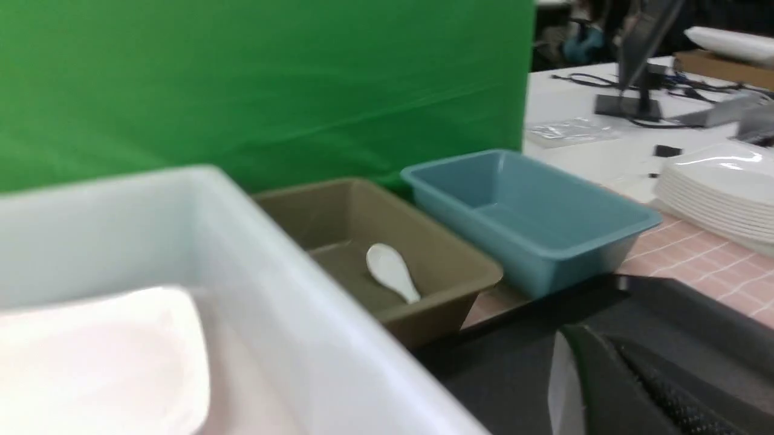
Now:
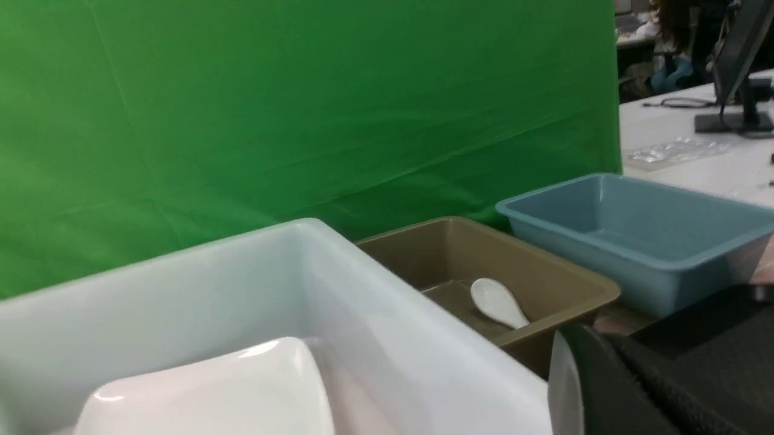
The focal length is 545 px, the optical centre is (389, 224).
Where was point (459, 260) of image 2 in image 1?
[359, 221]
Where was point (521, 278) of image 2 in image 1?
[415, 248]
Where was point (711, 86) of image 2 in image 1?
[615, 65]
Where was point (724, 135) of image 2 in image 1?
[619, 120]
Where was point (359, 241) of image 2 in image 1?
[258, 195]
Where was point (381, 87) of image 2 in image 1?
[297, 36]
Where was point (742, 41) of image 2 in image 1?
[650, 32]
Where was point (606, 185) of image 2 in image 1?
[505, 162]
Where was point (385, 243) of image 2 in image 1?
[286, 198]
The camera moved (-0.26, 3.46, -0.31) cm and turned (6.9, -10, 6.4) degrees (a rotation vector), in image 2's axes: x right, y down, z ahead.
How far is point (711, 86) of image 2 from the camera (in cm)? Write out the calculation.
In image 1: (615, 65)
Lens distortion: small
Corrected for the turn = (615, 65) rotated by (-6.9, 10, -6.4) degrees = (709, 92)
Parallax in y = 92 - 86 = 6 px, too small to triangulate
Estimated depth ~ 205.2 cm
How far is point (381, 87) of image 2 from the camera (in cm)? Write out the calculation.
In image 1: (297, 36)
Lens distortion: small
Corrected for the turn = (297, 36) rotated by (-6.9, 10, -6.4) degrees = (379, 115)
Parallax in y = 115 - 87 = 28 px
Pixels from centre = 115 - 224 = -109 px
Depth = (focal length * move down - pixels from centre * move ahead) / parallax = (545 * 3.46 - (-109) * (-0.31)) / 28 = (1885.7 - 33.79) / 28 = 1851.91 / 28 = 66.1 cm
